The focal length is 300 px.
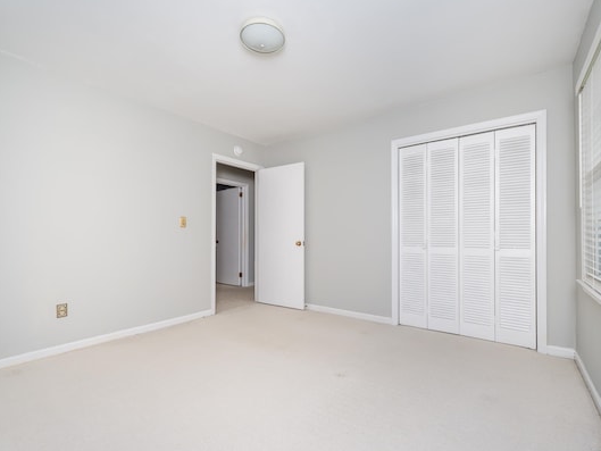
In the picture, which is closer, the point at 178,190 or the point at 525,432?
the point at 525,432

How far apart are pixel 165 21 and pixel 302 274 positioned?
3.09 metres

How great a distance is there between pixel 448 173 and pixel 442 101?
0.75 metres

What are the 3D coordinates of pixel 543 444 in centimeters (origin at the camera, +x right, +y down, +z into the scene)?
(119, 107, 144)

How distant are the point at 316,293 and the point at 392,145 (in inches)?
83.9

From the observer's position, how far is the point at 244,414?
1.70 metres

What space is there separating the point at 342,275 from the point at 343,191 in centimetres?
109

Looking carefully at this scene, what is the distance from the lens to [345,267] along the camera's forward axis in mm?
3843

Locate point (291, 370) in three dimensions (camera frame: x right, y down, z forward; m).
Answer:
(-0.07, 1.10, 2.25)

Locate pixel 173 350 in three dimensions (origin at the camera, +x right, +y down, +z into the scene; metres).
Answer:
(-1.14, 1.12, 2.67)

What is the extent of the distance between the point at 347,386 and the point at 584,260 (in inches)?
78.3

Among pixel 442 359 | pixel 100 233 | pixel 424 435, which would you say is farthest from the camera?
pixel 100 233

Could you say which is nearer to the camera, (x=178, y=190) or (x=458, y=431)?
(x=458, y=431)

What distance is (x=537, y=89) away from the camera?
2.68 m

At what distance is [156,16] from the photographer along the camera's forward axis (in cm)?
199

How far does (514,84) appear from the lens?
278 centimetres

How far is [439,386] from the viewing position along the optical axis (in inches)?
79.1

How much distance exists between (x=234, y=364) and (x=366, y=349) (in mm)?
1163

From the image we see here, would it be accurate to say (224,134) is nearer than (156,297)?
No

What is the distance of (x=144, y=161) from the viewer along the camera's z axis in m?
3.27

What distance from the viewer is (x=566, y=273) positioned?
252 centimetres

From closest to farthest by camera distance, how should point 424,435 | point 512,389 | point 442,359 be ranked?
point 424,435 → point 512,389 → point 442,359

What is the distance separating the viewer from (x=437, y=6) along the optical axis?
1893mm
